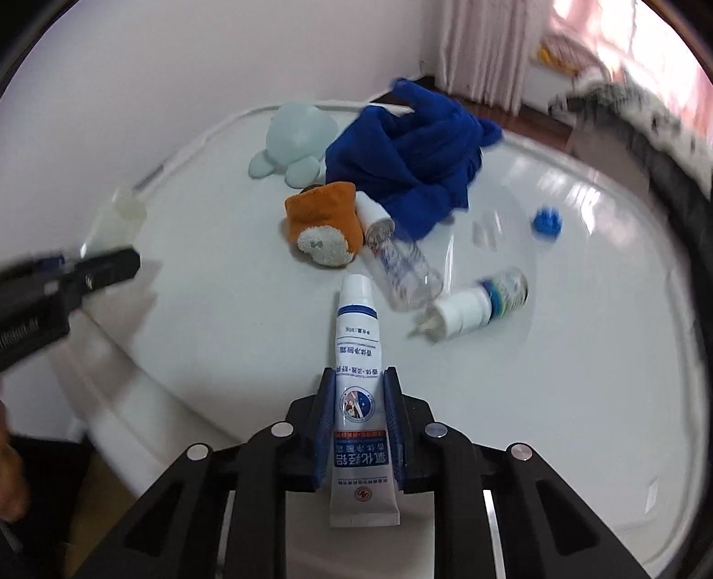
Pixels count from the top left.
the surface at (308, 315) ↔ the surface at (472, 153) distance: 15.6 cm
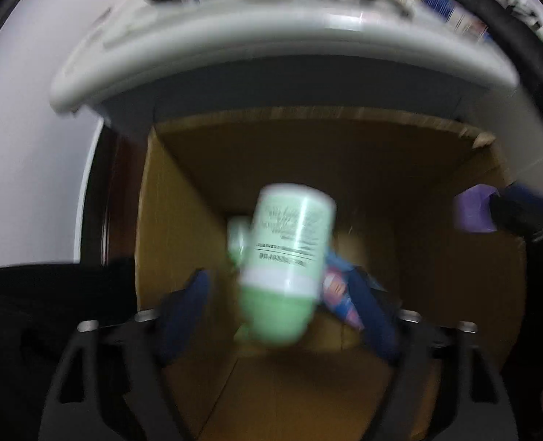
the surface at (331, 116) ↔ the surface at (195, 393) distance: 28.1 cm
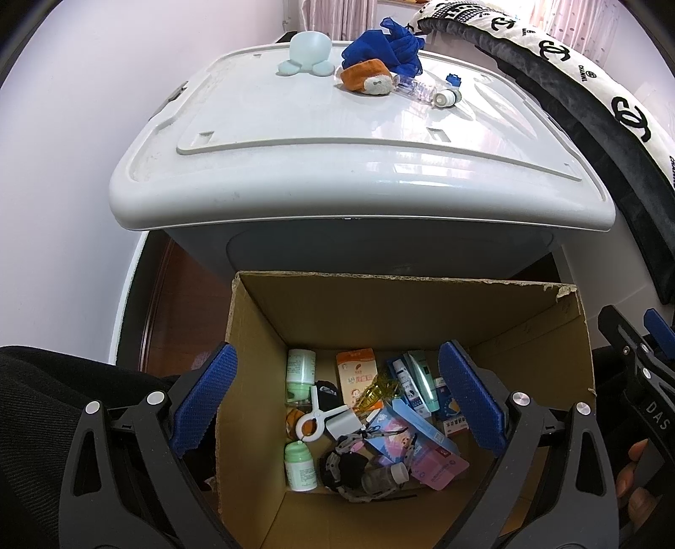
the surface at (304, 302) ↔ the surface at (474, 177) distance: 19.0 cm
